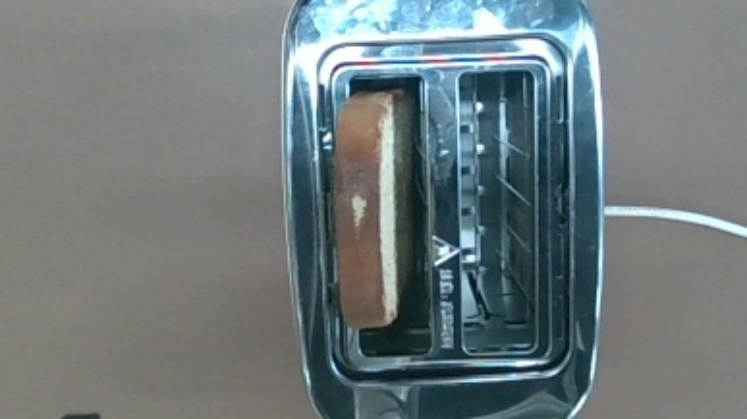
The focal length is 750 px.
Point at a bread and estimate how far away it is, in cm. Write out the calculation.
Position in the image: (373, 134)
Opposite edges: (374, 91), (374, 327)
Size in the image = 327 - 91 = 236 px
True size ≈ 10.5 cm
Distance from the camera = focal length · true size / size in the image = 750 · 10.5 / 236 = 33.4 cm
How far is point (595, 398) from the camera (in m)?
0.562
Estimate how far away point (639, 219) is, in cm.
54.5
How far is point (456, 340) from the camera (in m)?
0.371
